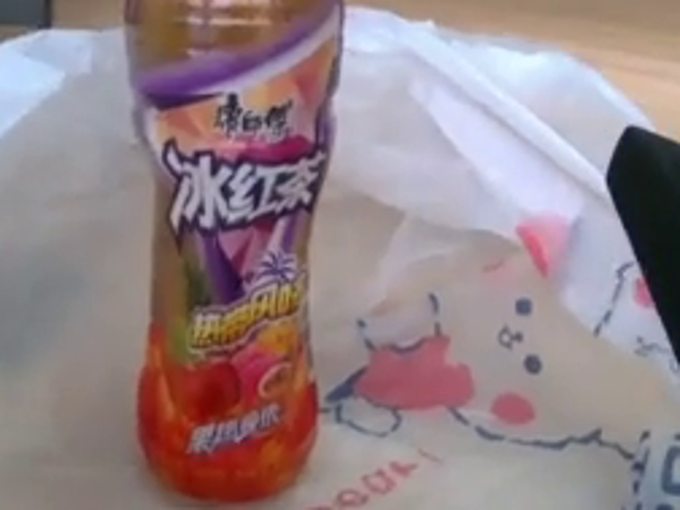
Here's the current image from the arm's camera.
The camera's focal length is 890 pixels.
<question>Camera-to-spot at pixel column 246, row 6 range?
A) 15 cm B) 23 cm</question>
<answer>B</answer>
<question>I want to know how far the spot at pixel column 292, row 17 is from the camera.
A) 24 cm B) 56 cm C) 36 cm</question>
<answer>A</answer>
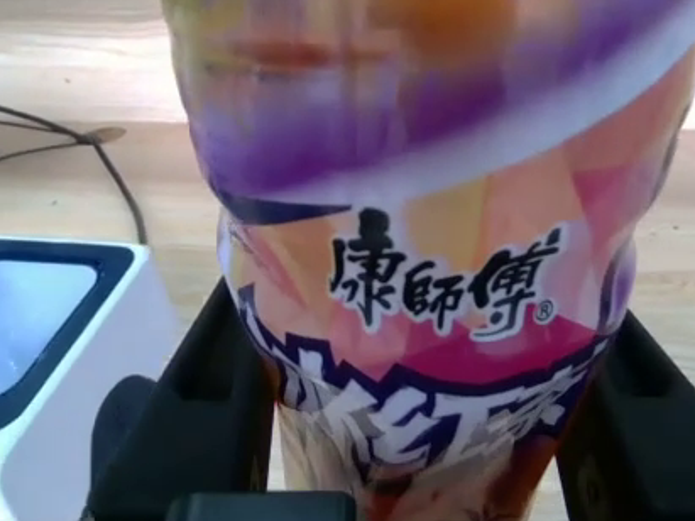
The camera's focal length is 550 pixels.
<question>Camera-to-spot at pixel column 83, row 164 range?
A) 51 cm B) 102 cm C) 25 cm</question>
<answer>A</answer>
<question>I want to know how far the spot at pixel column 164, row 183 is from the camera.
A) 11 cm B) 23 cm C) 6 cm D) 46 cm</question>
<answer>D</answer>
